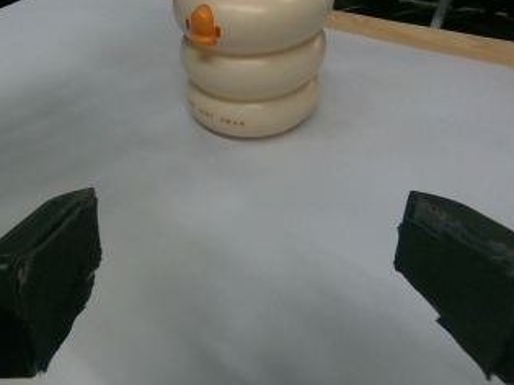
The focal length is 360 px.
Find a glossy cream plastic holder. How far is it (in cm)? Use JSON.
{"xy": [253, 43], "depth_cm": 20.6}
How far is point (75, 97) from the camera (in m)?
0.324
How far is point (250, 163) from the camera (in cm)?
24.6
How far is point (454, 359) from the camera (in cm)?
15.2
